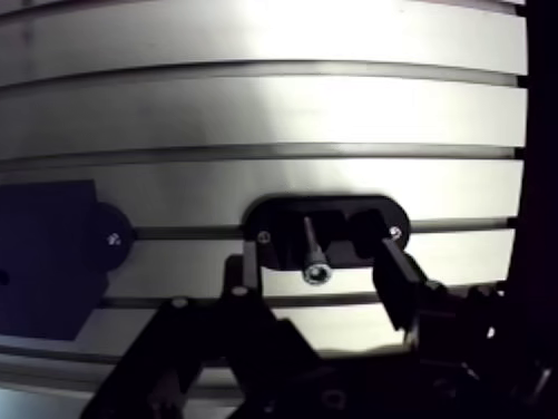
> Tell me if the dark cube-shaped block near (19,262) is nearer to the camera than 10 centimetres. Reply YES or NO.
NO
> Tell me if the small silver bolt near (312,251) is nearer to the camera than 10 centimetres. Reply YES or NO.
NO
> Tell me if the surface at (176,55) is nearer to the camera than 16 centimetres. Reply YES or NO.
NO
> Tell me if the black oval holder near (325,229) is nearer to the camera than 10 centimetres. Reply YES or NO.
NO
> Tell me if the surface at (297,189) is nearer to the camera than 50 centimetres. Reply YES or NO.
YES
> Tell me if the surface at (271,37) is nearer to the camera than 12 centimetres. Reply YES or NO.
NO
